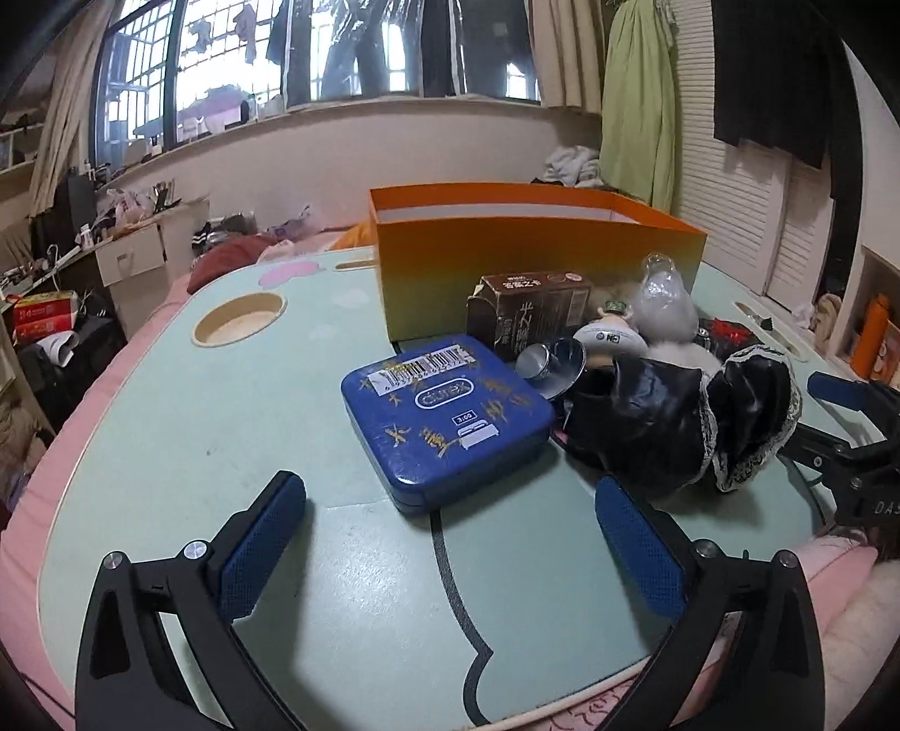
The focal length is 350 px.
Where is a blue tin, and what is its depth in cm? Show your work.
Position in the image: (445, 415)
Opposite edges: (367, 454), (521, 378)
Size in the image = sqrt((521 - 367)^2 + (454 - 378)^2) = 172 px
True size: about 6.1 cm
Depth = focal length * true size / size in the image = 350 * 6.1 / 172 = 12.4 cm
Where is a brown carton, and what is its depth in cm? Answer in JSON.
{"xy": [528, 310], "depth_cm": 15.4}
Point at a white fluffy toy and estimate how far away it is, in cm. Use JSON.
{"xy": [683, 355], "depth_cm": 13.4}
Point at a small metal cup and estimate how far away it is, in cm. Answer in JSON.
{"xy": [548, 364], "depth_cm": 13.5}
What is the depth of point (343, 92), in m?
1.07
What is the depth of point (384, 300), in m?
0.17
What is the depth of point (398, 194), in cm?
24.2
